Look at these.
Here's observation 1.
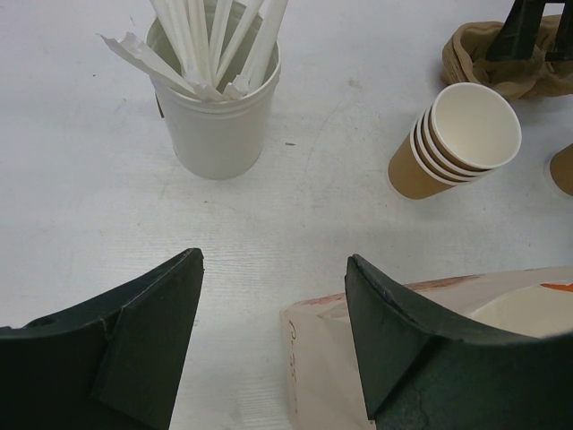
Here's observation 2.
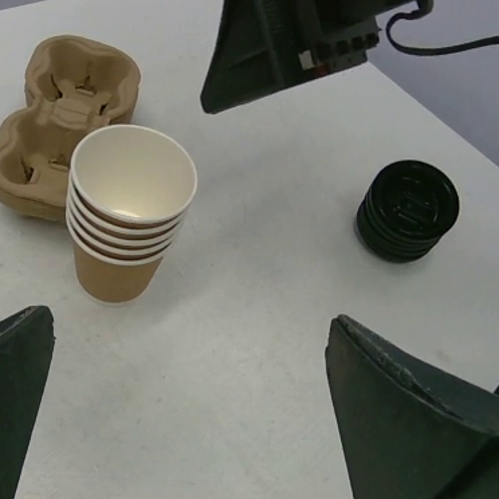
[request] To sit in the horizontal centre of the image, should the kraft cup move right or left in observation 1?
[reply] left
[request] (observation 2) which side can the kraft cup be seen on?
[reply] left
